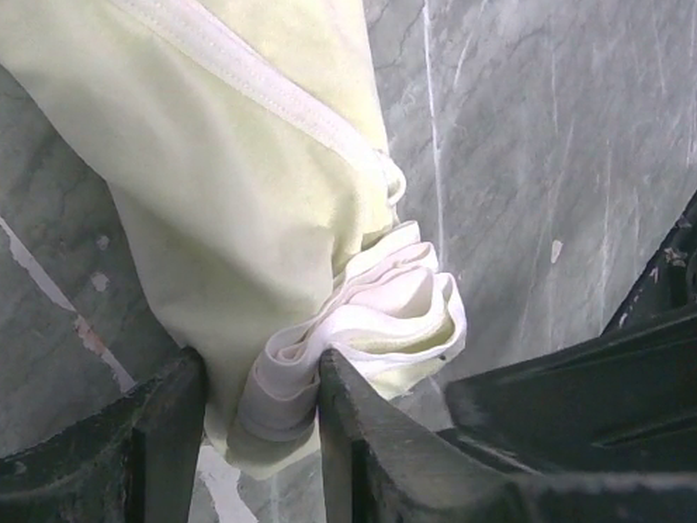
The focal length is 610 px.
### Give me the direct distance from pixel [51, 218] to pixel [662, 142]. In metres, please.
0.315m.

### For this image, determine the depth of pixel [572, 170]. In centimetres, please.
27.2cm.

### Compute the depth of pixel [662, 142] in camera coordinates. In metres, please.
0.335m.

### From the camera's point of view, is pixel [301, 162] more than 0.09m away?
Yes.

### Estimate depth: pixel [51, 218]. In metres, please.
0.119m.

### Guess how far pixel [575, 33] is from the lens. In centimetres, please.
25.4cm.

